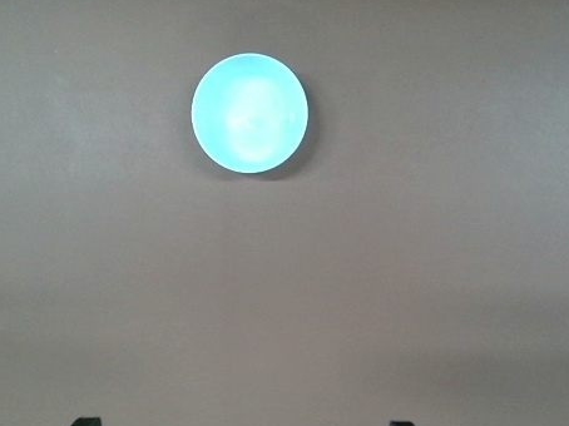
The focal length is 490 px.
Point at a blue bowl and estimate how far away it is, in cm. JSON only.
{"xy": [248, 117], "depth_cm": 52.8}
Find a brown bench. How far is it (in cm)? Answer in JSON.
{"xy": [505, 241], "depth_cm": 52.9}
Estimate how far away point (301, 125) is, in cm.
50.9
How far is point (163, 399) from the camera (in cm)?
57.6
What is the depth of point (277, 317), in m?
0.556
